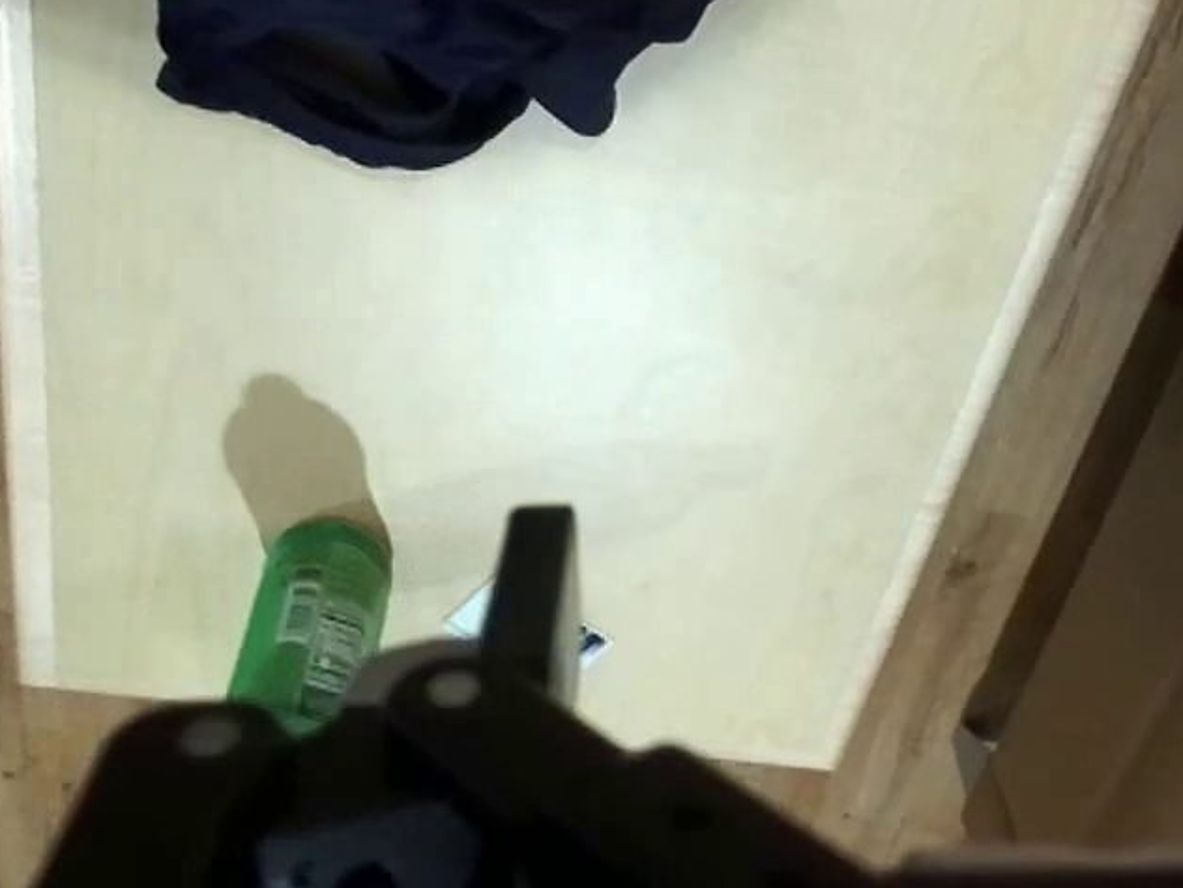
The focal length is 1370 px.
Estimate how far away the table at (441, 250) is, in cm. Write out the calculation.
Actual size: about 48.4 cm
Opposite edges: (34, 246), (1043, 258)
Size in the image = sqrt((1043 - 34)^2 + (258 - 246)^2) = 1009 px
Distance from the camera = focal length * actual size / size in the image = 1370 * 48.4 / 1009 = 65.7 cm
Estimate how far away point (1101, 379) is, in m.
1.306
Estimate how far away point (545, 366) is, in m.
0.701
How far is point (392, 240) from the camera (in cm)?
65.4
